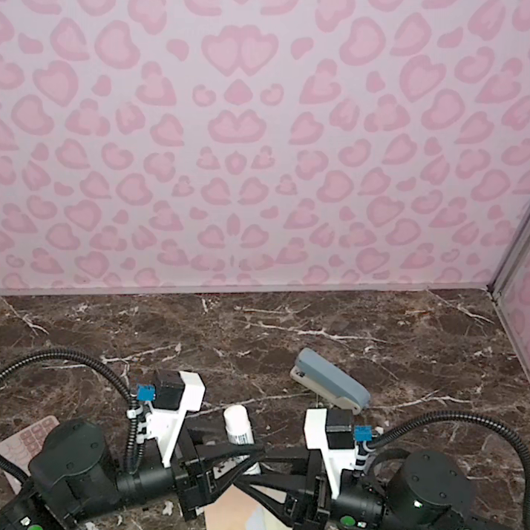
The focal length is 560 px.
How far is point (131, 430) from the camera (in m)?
0.53
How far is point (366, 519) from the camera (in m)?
0.58
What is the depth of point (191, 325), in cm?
117.1
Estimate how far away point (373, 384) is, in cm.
106.7
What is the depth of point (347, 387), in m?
1.01
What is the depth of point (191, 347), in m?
1.13
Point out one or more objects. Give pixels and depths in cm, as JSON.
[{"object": "blue grey stapler", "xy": [311, 370], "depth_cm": 103.3}]
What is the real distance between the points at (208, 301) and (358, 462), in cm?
69.1
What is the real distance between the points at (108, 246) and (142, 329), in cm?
19.1
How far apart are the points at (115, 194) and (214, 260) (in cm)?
26.1
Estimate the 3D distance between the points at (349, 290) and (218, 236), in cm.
32.2
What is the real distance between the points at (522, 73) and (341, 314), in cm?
52.5
